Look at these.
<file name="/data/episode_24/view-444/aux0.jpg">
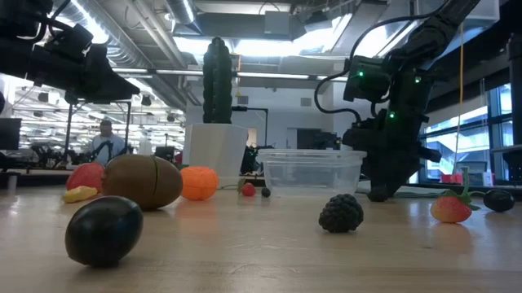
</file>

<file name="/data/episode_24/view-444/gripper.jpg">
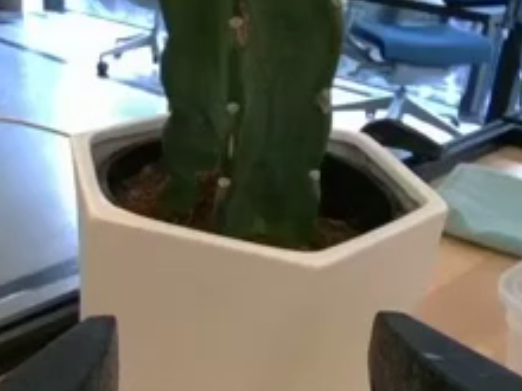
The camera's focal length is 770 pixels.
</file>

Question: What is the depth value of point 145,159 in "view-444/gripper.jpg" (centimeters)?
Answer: 31.3 cm

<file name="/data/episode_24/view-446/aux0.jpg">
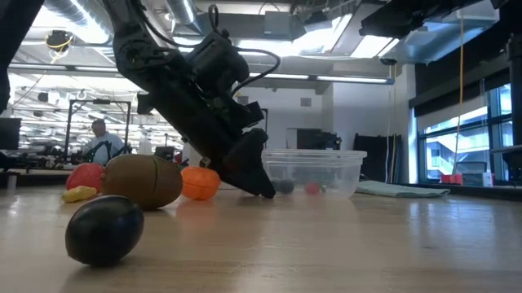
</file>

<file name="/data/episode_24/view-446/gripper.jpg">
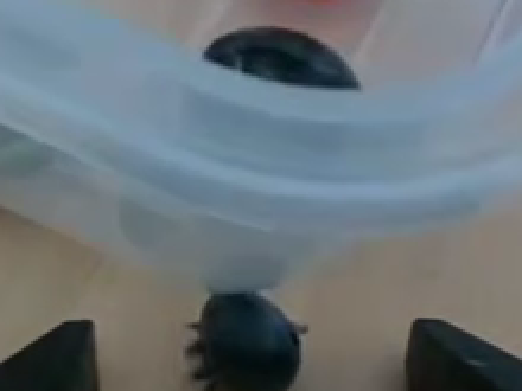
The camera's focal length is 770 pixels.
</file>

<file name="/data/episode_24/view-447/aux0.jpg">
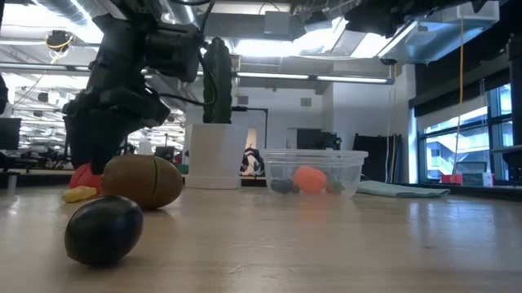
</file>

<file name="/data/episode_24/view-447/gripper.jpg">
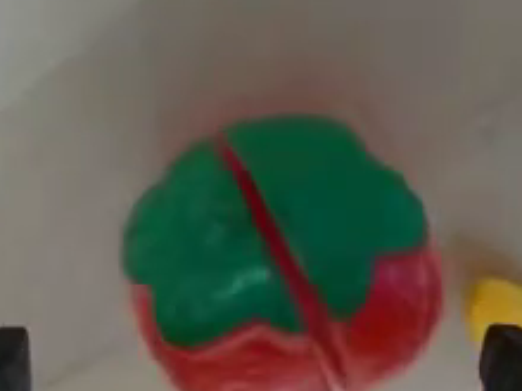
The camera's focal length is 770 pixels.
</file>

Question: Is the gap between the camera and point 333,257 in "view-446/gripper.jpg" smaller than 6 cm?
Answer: no

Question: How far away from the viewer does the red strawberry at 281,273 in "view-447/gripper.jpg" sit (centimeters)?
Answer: 11.1 cm

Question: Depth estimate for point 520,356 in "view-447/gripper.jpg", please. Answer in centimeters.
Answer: 9.4 cm

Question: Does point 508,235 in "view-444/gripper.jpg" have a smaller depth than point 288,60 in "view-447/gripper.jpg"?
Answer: no

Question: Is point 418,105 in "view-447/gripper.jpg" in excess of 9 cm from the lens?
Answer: yes

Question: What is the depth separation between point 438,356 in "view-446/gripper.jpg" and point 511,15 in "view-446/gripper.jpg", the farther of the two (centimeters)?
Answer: 6.9 cm

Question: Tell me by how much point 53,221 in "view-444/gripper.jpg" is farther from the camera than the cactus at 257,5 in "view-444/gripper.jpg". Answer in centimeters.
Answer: 196.5 cm

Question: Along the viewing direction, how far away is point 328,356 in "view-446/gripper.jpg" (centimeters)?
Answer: 12.0 cm

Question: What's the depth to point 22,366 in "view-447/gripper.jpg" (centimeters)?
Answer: 10.5 cm

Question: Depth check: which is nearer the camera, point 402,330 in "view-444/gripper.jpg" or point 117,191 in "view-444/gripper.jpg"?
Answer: point 402,330 in "view-444/gripper.jpg"

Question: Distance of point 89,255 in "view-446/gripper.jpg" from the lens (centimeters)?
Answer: 12.3 cm

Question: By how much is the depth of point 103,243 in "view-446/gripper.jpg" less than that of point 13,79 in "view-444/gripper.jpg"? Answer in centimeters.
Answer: 326.4 cm

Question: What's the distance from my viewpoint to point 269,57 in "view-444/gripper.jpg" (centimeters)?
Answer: 25.4 cm

